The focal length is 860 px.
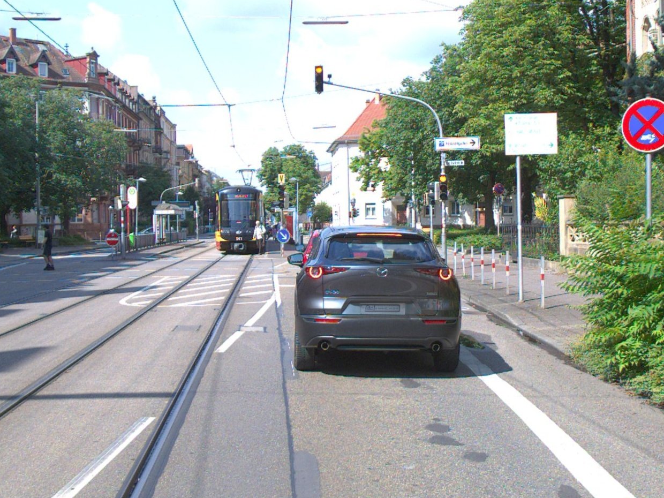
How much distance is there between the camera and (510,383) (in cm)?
876

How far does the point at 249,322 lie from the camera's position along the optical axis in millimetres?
13911

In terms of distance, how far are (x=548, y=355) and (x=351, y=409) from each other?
14.1 feet

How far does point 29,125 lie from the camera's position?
57.7 m

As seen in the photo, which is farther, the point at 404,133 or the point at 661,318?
the point at 404,133

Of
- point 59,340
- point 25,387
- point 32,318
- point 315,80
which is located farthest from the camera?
point 315,80

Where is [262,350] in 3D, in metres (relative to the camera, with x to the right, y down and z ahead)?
(-0.87, 1.20, 10.77)

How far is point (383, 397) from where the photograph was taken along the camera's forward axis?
8.03 metres

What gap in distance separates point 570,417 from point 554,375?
216cm

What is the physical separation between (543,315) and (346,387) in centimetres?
730

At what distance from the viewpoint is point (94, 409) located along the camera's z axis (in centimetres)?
725

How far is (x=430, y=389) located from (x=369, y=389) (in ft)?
1.96

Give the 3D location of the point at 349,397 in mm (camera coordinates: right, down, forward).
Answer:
(156, 1284, 7871)

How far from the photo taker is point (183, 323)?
538 inches

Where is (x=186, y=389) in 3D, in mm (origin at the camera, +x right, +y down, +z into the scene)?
(-1389, 1278, 8320)

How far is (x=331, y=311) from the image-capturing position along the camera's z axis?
874 cm

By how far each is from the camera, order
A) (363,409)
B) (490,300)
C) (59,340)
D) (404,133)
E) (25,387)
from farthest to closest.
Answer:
(404,133) > (490,300) > (59,340) > (25,387) > (363,409)

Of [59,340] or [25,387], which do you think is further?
[59,340]

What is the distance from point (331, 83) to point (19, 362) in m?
20.0

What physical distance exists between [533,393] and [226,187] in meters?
40.3

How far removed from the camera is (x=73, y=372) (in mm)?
9248

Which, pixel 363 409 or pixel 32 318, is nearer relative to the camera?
pixel 363 409

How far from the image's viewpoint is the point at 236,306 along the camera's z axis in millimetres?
16611
